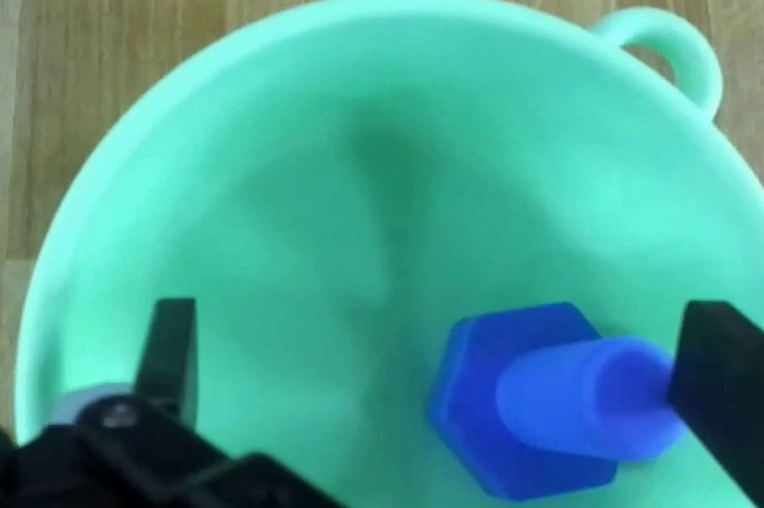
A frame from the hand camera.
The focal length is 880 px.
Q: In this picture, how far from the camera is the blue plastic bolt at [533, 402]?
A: 18.1 cm
